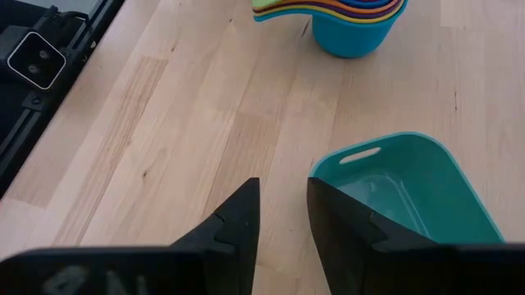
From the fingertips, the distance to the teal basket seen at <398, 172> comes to one hundred fifty-six millimetres.
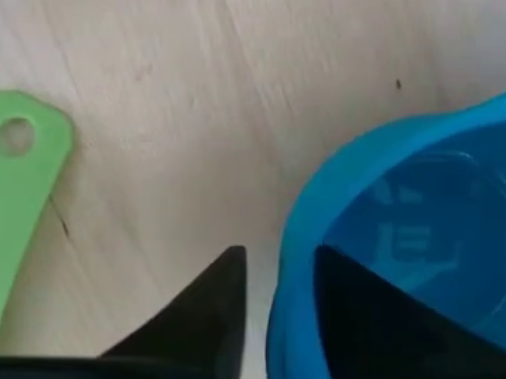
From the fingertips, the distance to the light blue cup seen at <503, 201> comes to sixty-five millimetres.
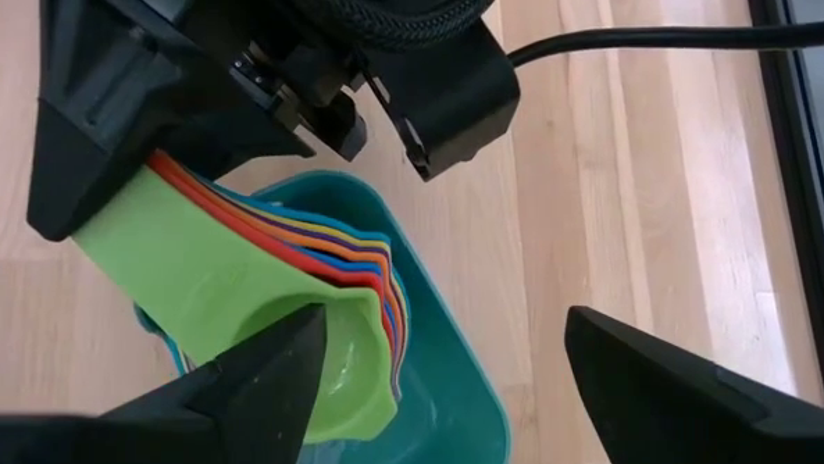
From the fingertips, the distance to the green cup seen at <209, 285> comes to seventy-two millimetres.
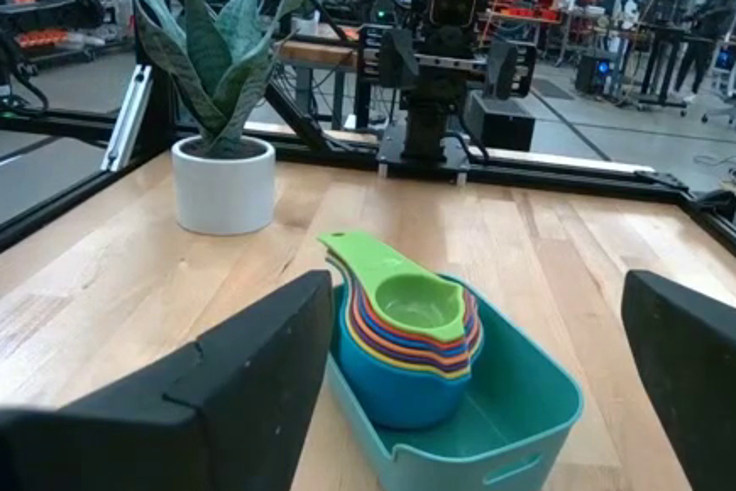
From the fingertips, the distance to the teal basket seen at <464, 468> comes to one hundred forty-six millimetres.
